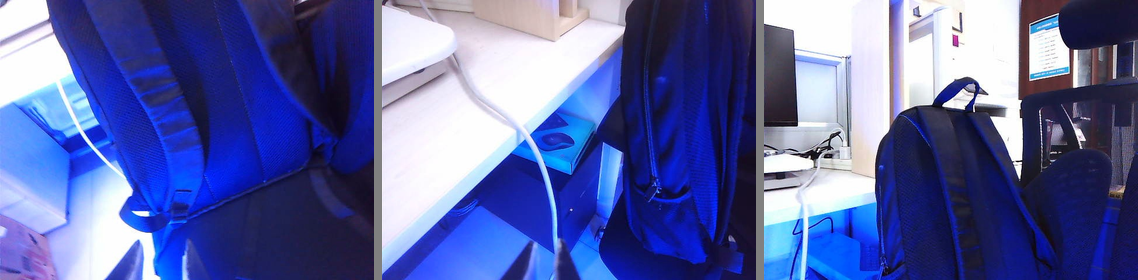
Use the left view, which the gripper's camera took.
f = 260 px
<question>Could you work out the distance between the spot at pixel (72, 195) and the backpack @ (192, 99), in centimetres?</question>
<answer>101.1 cm</answer>
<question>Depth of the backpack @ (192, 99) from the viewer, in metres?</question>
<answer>0.376 m</answer>
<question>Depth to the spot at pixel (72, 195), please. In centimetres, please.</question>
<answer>118.3 cm</answer>
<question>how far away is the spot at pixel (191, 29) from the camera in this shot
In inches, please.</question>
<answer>13.3 in</answer>
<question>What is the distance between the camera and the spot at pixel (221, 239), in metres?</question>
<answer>0.453 m</answer>
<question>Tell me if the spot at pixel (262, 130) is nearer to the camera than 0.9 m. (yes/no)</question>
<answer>yes</answer>
